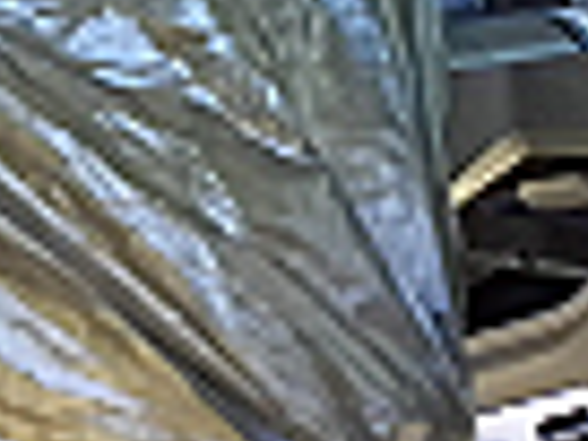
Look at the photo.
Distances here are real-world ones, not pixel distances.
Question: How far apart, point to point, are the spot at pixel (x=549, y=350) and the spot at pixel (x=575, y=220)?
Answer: 0.225 m

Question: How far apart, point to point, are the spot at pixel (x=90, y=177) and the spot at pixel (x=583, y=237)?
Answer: 0.209 m

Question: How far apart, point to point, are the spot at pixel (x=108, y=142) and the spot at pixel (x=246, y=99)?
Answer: 0.026 m

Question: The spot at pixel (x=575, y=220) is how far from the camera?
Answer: 0.293 m

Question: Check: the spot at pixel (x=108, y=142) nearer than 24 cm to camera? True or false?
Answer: true

